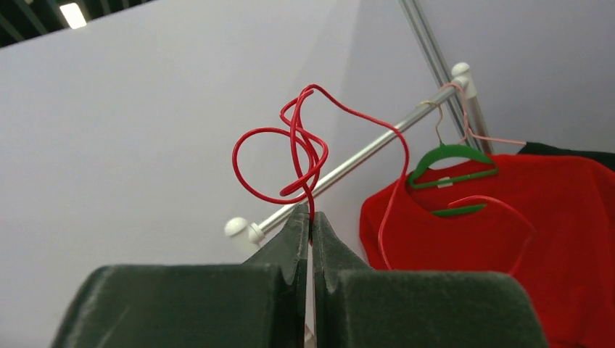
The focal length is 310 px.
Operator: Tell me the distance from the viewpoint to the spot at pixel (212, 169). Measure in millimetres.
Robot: 573 mm
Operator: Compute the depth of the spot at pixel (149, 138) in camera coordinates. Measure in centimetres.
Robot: 53 cm
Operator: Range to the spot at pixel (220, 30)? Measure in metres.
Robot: 0.59 m
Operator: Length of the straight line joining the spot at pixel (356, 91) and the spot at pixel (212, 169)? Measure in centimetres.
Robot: 36 cm
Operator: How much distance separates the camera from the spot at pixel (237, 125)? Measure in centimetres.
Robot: 60 cm
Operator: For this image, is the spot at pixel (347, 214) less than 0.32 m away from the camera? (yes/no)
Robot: no
